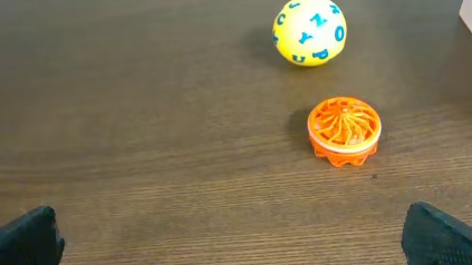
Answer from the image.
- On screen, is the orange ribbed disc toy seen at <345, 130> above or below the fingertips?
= Above
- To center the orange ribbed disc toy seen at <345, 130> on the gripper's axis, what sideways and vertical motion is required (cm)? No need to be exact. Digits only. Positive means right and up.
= (8, -6)
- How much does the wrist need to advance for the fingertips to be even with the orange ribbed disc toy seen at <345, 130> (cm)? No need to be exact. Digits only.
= 15
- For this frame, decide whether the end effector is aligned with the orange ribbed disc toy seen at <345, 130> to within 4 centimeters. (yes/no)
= No
